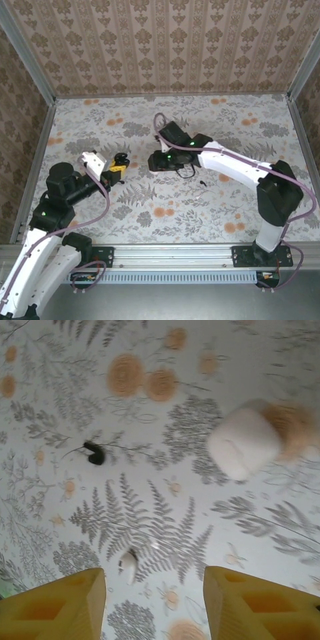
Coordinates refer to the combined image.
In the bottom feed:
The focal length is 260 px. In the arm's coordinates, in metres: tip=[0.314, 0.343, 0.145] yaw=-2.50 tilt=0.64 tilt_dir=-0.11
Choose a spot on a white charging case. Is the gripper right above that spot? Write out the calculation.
White charging case: at (242, 443)
Spot straight below the gripper: (230, 520)
Offset right in the image ≈ 0.014 m
Offset up in the image ≈ 0.058 m
Image right, in the arm's axes = (cos(yaw), sin(yaw)) = (cos(-2.50), sin(-2.50)) = (-0.801, -0.598)
Image up, in the arm's axes = (-sin(yaw), cos(yaw)) = (0.598, -0.801)
Move = offset right * image right + offset up * image up = 0.014 * (-0.801, -0.598) + 0.058 * (0.598, -0.801) = (0.023, -0.055) m
Target = tip + move = (0.314, 0.343) + (0.023, -0.055) = (0.337, 0.288) m
Distance to move = sqrt(0.023^2 + (-0.055)^2) = 0.060 m
Lined up (within 0.02 m)? 0.060 >= 0.02, so no
